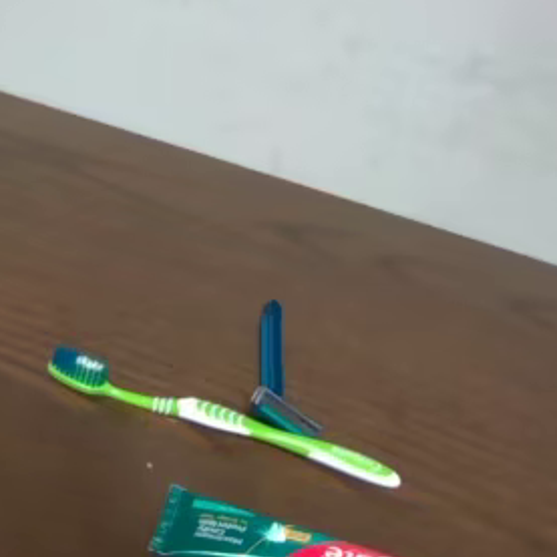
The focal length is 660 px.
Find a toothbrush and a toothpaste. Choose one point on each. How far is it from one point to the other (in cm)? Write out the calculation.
Toothbrush: at (79, 368), depth ≈ 32.9 cm
Toothpaste: at (212, 533), depth ≈ 26.8 cm
Offset across the image ≈ 9.1 cm
Depth offset = 32.9 - 26.8 = 6.1 cm
Total distance = sqrt(offset across the image^2 + depth offset^2) = sqrt(9.1^2 + 6.1^2) = 11.0 cm
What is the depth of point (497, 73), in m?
0.538
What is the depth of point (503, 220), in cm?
60.1
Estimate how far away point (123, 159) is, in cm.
56.9
